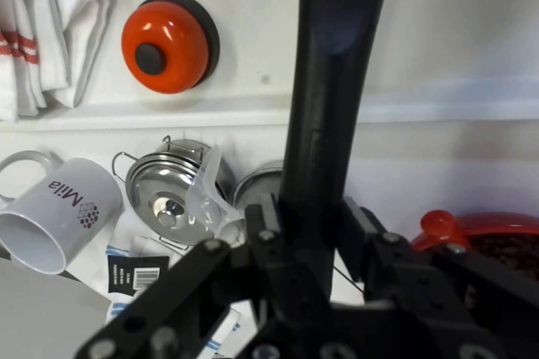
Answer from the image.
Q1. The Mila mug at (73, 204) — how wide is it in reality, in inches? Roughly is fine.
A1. 5

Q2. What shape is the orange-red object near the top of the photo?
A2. Round and domed

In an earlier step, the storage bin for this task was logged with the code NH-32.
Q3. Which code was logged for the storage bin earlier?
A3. The storage bin was logged with the code NH-32.

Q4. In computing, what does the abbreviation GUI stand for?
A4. Graphical user interface

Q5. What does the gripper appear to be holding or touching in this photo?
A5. It appears to be holding a long, black, handle-like object.

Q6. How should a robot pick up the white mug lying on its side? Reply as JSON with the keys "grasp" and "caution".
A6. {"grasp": "by the handle or gently around the body", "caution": "avoid squeezing hard or knocking it, as it may chip or roll"}

